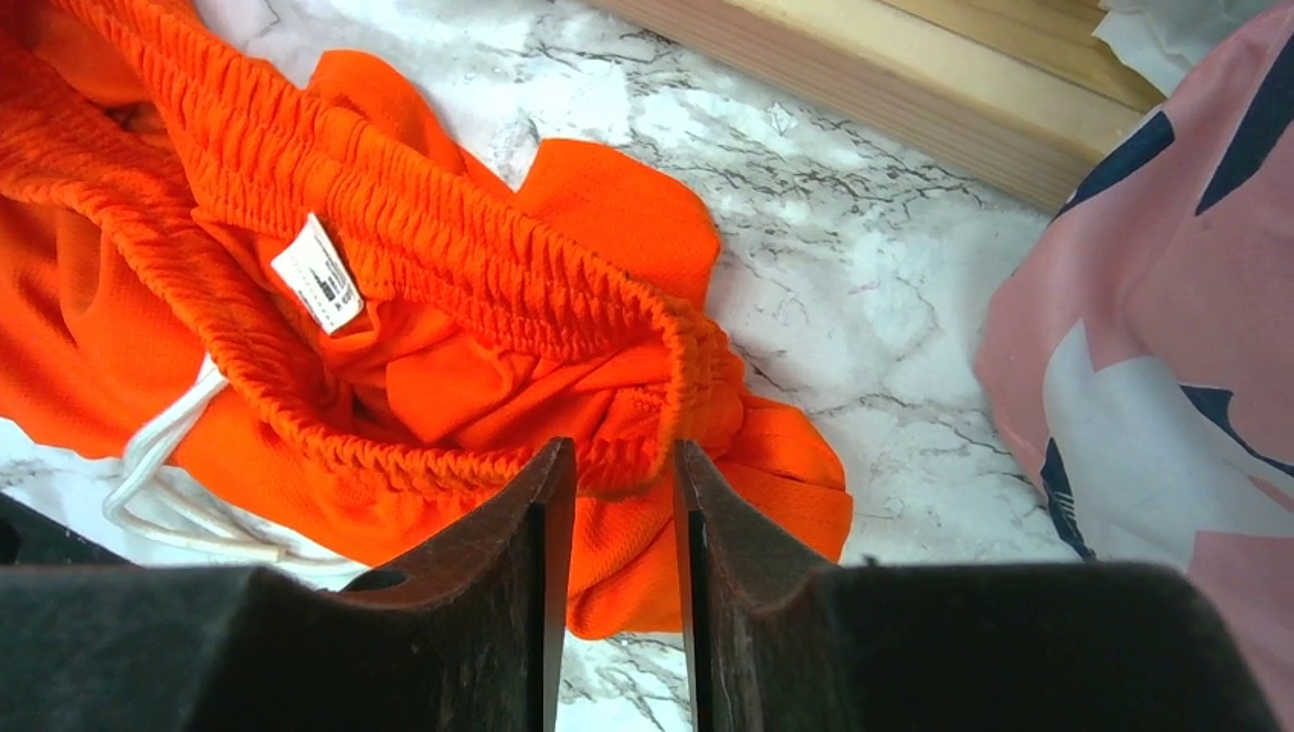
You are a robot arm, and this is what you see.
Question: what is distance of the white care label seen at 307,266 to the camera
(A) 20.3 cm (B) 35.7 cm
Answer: (A)

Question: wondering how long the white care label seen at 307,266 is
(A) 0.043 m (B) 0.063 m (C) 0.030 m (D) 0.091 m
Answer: (C)

